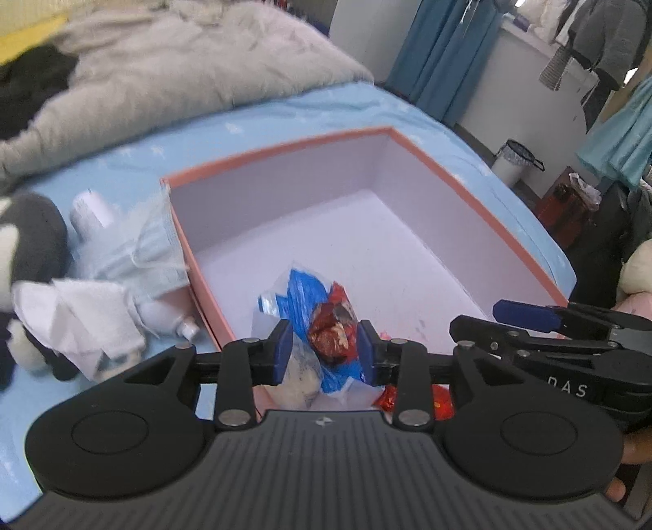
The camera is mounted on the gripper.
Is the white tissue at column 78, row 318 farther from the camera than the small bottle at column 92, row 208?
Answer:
no
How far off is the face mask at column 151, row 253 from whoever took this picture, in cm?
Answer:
approximately 22.2 centimeters
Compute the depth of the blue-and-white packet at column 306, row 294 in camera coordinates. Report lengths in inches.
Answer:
approximately 11.2 inches
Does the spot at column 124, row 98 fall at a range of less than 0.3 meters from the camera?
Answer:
no
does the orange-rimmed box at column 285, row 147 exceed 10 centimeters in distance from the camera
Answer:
yes
